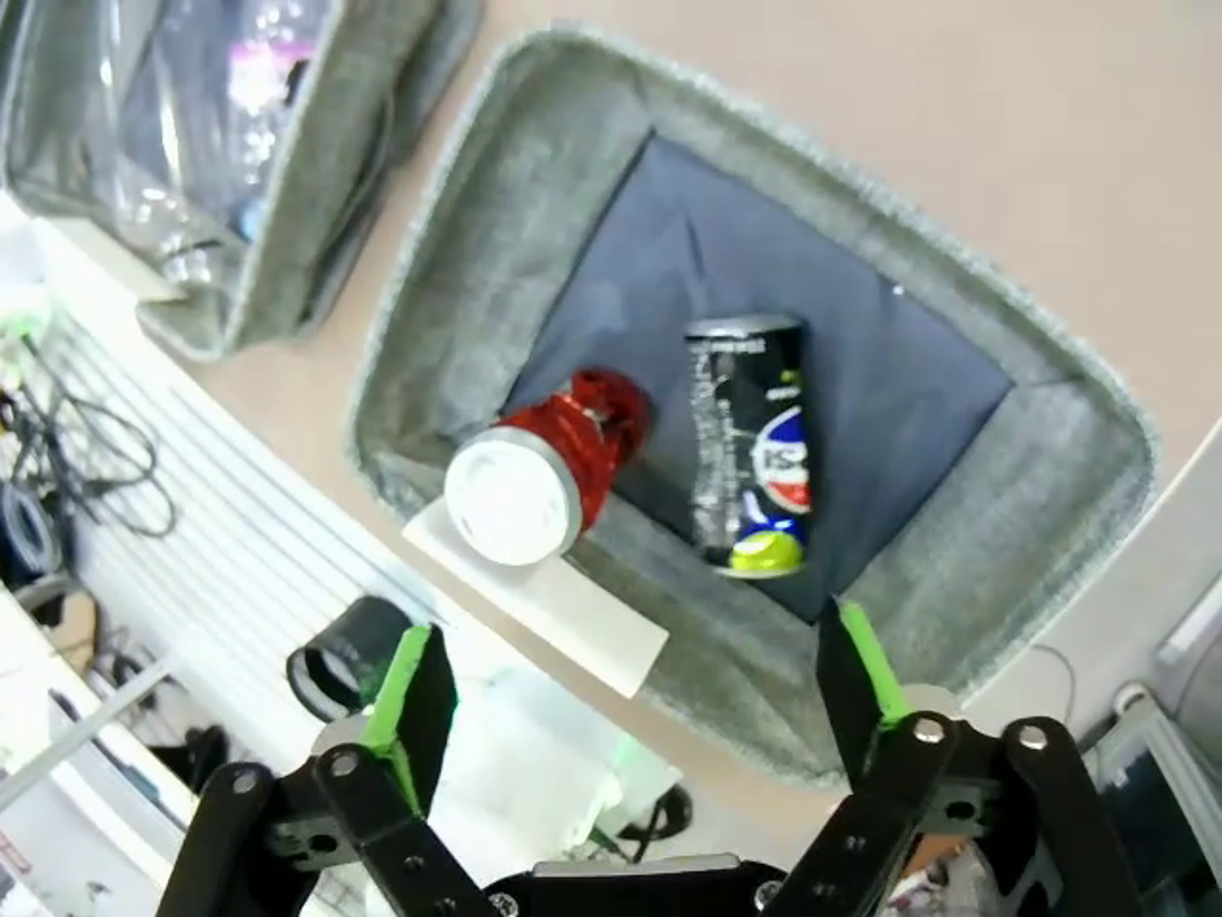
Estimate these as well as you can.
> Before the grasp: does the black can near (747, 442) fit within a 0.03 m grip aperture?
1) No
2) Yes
1) No
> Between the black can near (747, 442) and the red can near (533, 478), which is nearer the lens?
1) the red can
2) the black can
1) the red can
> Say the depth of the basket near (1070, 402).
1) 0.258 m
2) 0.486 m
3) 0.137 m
1) 0.258 m
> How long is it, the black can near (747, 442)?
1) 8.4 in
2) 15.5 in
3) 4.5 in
3) 4.5 in
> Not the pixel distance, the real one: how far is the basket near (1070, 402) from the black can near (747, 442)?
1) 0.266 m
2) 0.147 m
2) 0.147 m
